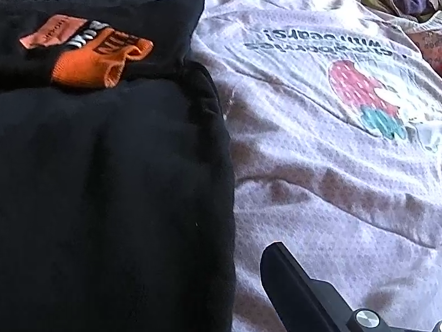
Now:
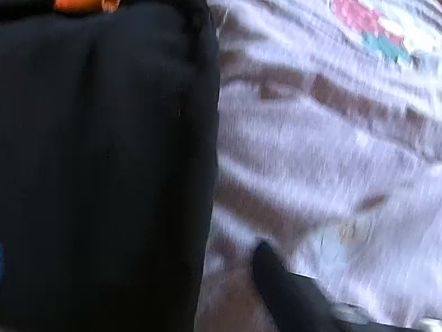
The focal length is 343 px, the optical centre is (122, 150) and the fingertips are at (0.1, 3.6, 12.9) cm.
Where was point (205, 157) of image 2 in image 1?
[224, 275]
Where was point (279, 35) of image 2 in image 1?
[286, 122]
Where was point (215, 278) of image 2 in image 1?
out of view
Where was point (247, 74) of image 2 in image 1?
[260, 173]
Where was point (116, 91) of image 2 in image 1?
[128, 196]
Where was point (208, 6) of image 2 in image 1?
[215, 88]
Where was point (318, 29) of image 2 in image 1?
[321, 108]
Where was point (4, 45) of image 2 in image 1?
out of view
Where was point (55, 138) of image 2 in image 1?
[67, 251]
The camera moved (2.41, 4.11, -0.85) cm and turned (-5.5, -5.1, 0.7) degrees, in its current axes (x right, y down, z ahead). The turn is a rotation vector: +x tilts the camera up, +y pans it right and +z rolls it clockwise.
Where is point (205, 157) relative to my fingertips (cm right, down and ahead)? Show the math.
Match in image 1: (224, 275)
Lens distortion: too large to triangulate
Estimated depth ≈ 16.3 cm
Right of the camera = (x - centre x) · depth / focal length = (205 - 122) · 16.3 / 343 = 3.9 cm
Down from the camera = (y - centre y) · depth / focal length = (157 - 150) · 16.3 / 343 = 0.3 cm
From the fingertips = (right, down, depth) - fingertips = (3.9, 0.3, 16.3) - (0.1, 3.6, 12.9) = (3.8, -3.3, 3.4) cm
Would closing now pinch that exact spot? no
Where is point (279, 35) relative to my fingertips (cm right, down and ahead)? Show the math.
Match in image 1: (286, 122)
Lens distortion: too large to triangulate
Estimated depth ≈ 22.6 cm
Right of the camera ≈ 11.7 cm
Down from the camera ≈ -8.6 cm
From the fingertips = (right, down, depth) - fingertips = (11.7, -8.6, 22.6) - (0.1, 3.6, 12.9) = (11.6, -12.2, 9.7) cm
Would closing now pinch that exact spot? no
